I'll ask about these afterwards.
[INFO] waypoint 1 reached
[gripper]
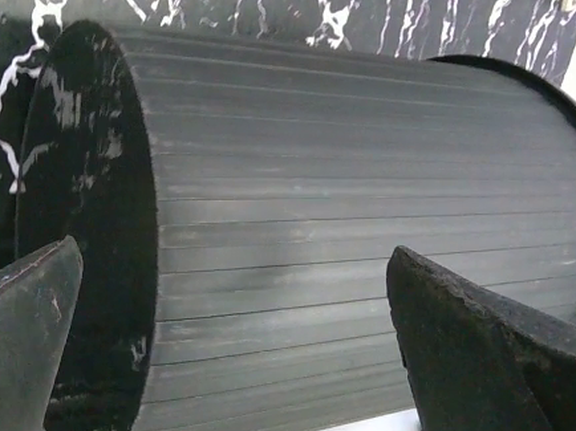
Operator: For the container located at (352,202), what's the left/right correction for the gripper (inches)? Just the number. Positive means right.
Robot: +1.8
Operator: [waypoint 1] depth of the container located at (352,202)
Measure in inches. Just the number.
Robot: 7.9
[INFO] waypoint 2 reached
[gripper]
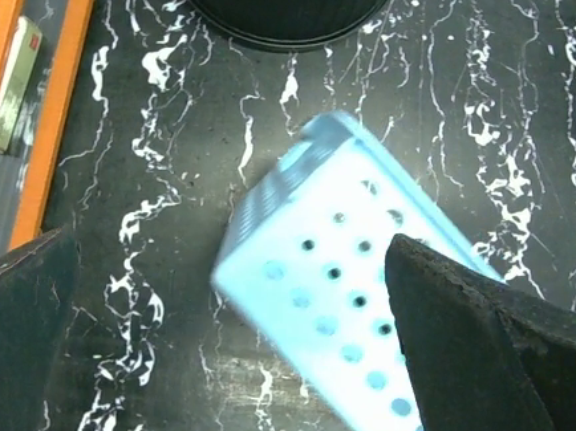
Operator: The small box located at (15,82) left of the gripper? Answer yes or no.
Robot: yes
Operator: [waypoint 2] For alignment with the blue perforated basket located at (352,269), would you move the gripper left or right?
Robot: right
